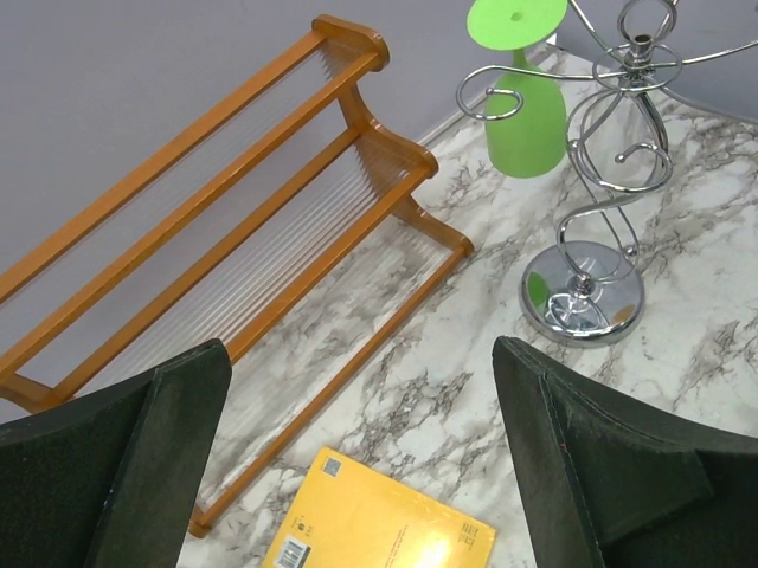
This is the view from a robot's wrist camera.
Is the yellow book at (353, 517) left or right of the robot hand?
Left.
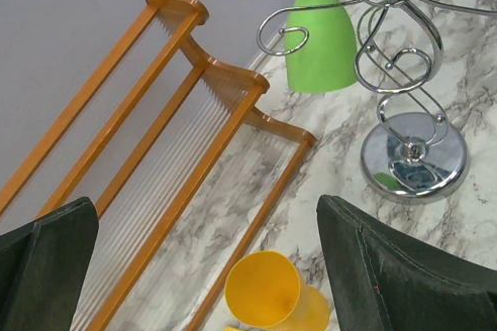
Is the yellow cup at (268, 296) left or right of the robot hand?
Right.
